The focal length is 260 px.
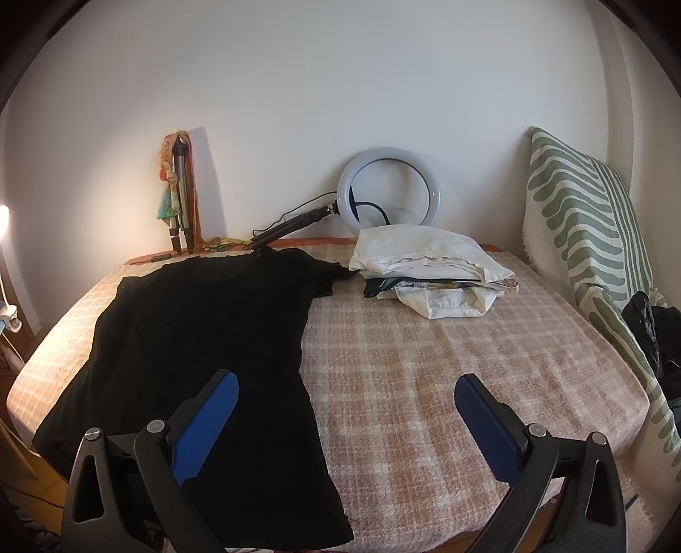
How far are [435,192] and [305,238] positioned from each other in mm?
359

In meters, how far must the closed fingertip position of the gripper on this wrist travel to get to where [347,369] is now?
0.161

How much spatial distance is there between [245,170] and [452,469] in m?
0.707

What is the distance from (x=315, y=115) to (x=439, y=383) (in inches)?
23.94

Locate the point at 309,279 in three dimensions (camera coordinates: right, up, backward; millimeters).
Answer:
(-60, 12, -442)

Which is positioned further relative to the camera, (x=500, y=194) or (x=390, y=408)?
(x=500, y=194)

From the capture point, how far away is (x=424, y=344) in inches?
12.41

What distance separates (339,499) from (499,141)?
83.3 cm

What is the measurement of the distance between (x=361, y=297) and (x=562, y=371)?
328 millimetres

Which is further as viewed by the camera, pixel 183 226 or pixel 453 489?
pixel 183 226

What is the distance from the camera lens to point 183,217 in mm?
576

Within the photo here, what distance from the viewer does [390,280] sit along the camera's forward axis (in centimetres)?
38.6

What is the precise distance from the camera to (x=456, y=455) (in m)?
0.181

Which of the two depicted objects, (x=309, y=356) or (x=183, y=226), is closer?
(x=309, y=356)

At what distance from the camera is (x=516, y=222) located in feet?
2.302

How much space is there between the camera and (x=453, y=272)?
0.364m

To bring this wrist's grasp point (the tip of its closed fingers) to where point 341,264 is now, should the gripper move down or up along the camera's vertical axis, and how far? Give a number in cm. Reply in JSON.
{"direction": "up", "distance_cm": 8.0}

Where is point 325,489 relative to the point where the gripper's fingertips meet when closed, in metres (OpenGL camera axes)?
(-0.016, -0.121, -0.027)

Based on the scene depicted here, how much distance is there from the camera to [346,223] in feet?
2.054

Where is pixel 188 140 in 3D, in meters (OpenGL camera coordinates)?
(-0.386, 0.361, -0.485)

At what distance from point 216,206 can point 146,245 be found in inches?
11.82

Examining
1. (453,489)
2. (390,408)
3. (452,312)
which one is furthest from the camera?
(452,312)

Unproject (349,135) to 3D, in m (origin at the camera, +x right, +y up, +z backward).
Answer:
(0.011, 0.365, -0.560)

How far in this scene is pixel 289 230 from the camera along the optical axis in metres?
0.638

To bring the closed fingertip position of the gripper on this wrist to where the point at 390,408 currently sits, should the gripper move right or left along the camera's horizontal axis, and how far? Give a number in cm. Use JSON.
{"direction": "right", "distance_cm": 4.4}

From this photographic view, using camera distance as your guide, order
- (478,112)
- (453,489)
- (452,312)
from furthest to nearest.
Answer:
1. (478,112)
2. (452,312)
3. (453,489)

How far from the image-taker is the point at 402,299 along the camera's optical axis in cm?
38.3
